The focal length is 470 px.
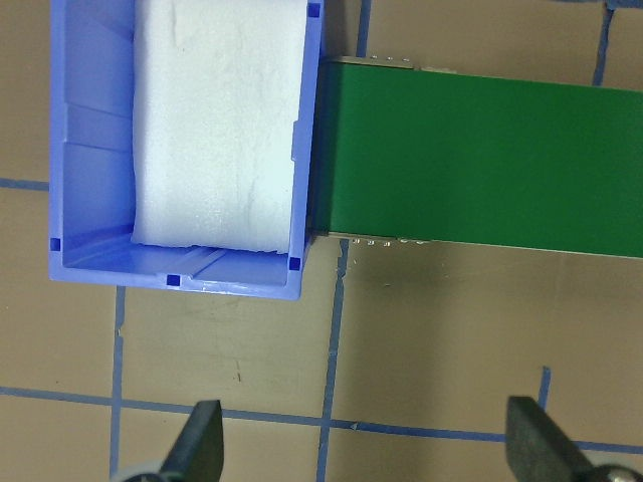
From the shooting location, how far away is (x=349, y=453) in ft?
1.761

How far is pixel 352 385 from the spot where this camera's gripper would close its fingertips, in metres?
0.380

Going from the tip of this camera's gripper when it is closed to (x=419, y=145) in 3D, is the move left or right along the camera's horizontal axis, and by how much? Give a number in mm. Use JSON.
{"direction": "right", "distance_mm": 73}

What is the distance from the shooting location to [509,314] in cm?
51.2

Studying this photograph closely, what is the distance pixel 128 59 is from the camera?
0.445 meters

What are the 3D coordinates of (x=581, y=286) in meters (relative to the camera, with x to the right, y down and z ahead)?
(0.280, 0.048, 0.506)

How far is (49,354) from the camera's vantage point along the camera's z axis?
0.528 meters

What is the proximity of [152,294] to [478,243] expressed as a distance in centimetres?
34.9

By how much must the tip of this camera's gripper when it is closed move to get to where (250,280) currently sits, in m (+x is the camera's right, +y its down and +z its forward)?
(-0.073, -0.027, 0.220)

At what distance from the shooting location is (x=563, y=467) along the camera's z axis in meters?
0.110

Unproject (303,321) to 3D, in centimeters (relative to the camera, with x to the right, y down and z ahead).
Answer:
(-2.3, 8.8, 51.7)

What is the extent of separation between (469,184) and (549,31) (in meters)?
0.196

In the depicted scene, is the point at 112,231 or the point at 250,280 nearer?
the point at 250,280

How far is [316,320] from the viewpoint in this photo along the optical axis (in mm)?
517

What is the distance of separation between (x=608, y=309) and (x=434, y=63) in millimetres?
326

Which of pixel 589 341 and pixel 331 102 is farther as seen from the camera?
pixel 589 341

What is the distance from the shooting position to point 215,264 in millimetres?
422

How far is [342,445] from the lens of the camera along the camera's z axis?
1.757 ft

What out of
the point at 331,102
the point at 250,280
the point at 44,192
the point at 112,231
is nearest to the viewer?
the point at 250,280

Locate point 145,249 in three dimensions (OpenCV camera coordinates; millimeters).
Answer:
(-177, 7, 460)

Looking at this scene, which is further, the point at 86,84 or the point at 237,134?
the point at 237,134

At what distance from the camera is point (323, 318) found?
51.6cm

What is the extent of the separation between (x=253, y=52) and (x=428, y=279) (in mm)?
293

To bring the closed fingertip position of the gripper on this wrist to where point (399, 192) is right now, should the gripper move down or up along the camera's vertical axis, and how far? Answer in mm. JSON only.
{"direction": "up", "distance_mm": 103}

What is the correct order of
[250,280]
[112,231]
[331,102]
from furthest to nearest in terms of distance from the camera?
[112,231], [331,102], [250,280]

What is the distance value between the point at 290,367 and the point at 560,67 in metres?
0.427

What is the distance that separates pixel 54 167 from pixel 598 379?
579 mm
